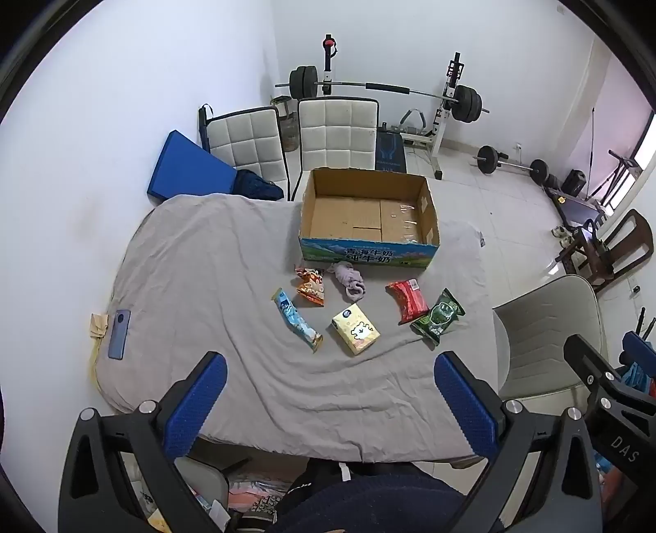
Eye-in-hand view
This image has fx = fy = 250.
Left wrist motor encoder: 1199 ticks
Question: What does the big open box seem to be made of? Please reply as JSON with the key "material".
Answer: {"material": "cardboard"}

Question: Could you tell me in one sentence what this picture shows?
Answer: Two robot gripper arms face a cloth-covered table holding an open box and several small packets, in a white room with chairs and exercise equipment.

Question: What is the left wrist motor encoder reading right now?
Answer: 1199 ticks

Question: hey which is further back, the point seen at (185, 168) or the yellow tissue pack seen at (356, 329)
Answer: The point seen at (185, 168), I'd say.

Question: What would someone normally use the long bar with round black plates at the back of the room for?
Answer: Lifting weights for exercise

